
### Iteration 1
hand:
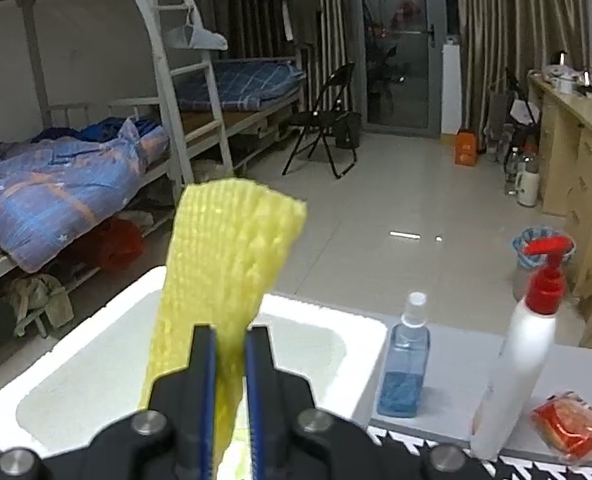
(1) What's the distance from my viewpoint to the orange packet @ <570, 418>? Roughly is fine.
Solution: Close to 31 cm.
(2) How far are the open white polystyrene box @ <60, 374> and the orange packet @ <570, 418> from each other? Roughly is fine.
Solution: Roughly 41 cm.
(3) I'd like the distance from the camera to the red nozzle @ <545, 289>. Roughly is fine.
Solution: Roughly 26 cm.

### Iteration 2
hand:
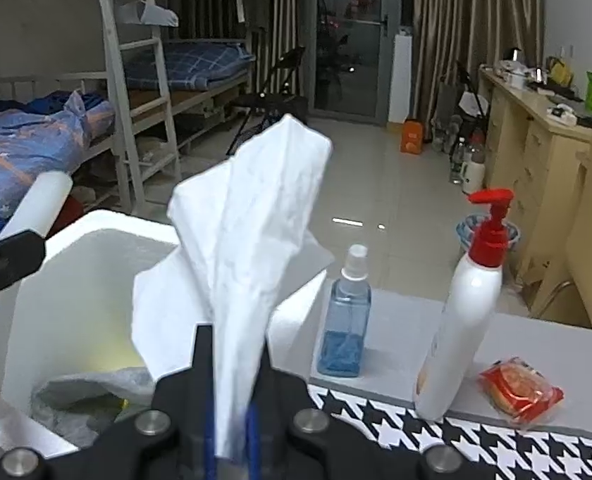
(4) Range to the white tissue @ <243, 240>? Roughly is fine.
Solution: The white tissue @ <243, 240> sits about 11 cm away.
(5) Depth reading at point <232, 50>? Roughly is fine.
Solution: Estimated at 327 cm.
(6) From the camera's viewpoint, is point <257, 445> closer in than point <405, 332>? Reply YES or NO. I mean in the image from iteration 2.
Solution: YES.
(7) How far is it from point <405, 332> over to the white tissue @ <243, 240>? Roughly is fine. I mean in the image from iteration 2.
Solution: Best guess: 36 cm.
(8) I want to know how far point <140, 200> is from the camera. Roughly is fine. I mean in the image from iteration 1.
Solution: Estimated at 235 cm.
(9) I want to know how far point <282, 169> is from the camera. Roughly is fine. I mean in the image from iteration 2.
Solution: The depth is 12 cm.
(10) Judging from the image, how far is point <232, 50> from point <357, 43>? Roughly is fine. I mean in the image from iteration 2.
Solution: They're about 111 cm apart.
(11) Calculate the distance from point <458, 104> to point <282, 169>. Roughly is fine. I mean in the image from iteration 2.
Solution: Around 312 cm, point to point.
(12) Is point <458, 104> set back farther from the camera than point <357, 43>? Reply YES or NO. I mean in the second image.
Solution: NO.
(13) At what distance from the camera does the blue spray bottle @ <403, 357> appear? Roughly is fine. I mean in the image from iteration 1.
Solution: 35 cm, roughly.
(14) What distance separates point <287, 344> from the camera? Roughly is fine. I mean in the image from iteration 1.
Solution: It's 26 cm away.
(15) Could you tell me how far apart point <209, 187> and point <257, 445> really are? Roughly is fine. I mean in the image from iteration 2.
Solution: approx 9 cm
